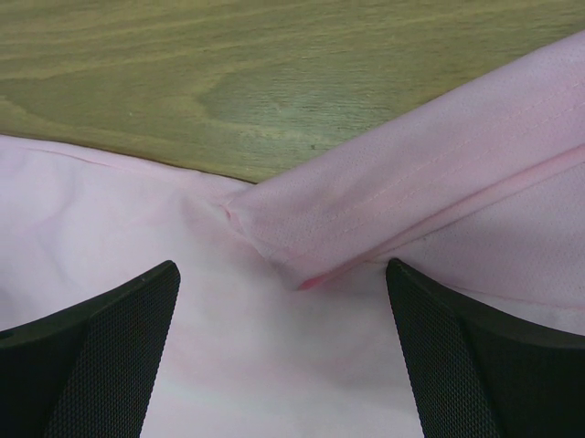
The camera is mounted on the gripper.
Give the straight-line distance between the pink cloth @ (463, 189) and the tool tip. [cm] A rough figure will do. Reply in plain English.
Around 8 cm to the pink cloth @ (463, 189).
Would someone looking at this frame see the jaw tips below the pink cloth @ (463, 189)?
Yes.
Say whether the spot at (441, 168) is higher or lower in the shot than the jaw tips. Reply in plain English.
In the shot, the spot at (441, 168) appears higher than the jaw tips.
